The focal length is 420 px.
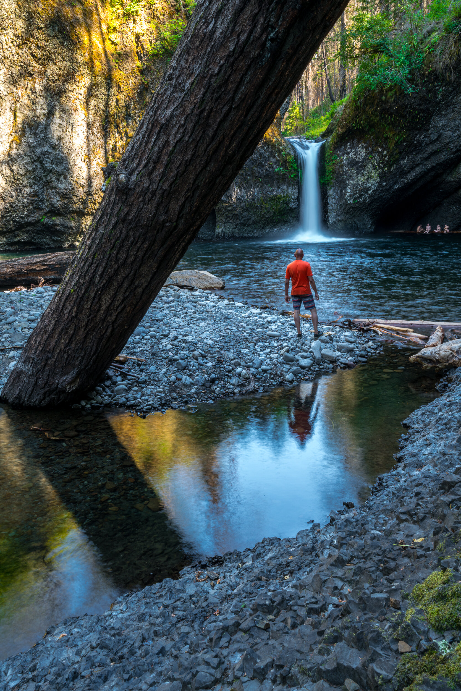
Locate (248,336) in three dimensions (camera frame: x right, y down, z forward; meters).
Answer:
(0.29, -0.14, 6.64)

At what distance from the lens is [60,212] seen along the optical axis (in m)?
18.4

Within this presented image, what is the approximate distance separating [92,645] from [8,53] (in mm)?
19994

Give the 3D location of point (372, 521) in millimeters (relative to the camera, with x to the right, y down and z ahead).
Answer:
(787, 972, 2334)

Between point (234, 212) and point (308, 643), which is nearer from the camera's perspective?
point (308, 643)

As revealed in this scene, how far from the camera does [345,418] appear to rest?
182 inches

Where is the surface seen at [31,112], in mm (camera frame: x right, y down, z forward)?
(-7917, -9256, 16766)

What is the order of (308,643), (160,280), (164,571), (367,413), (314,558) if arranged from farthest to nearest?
(367,413) > (160,280) > (164,571) > (314,558) > (308,643)

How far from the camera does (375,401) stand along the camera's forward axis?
4969 mm

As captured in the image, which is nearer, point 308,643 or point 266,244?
point 308,643

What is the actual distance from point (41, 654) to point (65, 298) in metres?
2.77

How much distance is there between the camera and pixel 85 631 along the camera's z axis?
2057 millimetres

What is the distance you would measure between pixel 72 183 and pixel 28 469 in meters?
17.3

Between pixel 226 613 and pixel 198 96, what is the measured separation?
279 centimetres

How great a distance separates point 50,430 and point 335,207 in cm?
2124

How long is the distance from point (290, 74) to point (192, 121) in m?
0.65

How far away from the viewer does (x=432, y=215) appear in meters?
21.7

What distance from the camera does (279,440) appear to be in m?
4.31

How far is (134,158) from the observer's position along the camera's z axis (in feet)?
9.74

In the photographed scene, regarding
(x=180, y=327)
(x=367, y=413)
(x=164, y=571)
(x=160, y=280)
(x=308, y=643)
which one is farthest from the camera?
(x=180, y=327)

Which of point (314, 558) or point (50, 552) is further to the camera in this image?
point (50, 552)

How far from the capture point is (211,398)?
203 inches

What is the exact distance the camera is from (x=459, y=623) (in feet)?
4.27
